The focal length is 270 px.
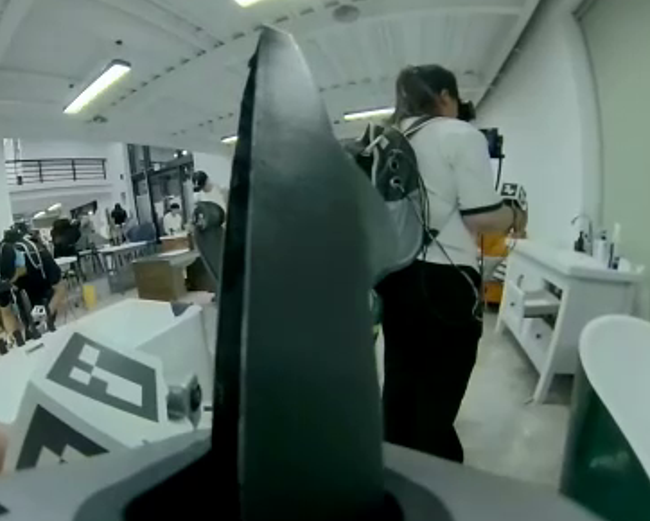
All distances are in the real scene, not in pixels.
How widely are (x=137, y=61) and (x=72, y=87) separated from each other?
2.905 feet

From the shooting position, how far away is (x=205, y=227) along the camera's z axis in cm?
134.5

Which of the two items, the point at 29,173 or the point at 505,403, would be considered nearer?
the point at 505,403

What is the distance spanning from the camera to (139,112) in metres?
3.291

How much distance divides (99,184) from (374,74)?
573.9 centimetres

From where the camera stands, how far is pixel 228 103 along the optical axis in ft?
12.672

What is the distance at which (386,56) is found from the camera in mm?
3053

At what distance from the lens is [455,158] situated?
0.705m

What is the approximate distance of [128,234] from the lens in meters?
4.605

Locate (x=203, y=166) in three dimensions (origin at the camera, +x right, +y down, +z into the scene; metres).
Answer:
(-2.293, -1.903, 4.866)

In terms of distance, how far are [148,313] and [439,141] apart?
5.093ft

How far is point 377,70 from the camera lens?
11.314 ft

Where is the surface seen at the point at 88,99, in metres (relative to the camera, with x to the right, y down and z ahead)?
(-2.331, -1.789, 1.991)

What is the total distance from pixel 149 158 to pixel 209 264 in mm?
5043

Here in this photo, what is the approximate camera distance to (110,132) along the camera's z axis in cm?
355.7

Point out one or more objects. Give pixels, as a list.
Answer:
- curved black handle [297, 299]

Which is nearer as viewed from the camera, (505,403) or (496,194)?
(496,194)

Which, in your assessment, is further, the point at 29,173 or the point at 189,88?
the point at 29,173
